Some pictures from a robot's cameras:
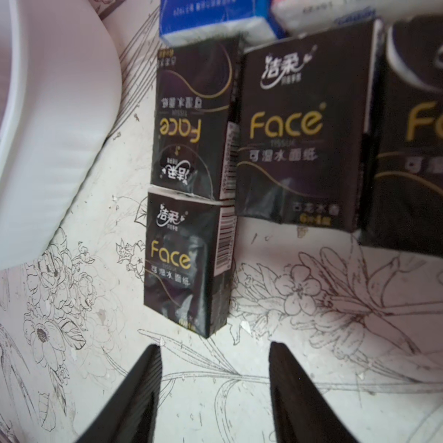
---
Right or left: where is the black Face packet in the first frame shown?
Right.

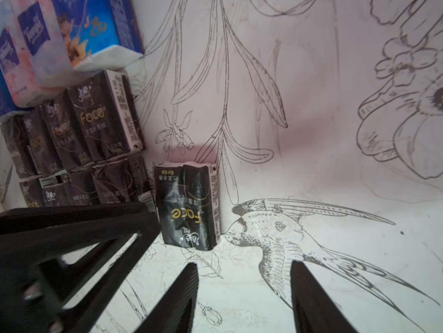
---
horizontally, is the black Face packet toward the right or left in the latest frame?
Left.

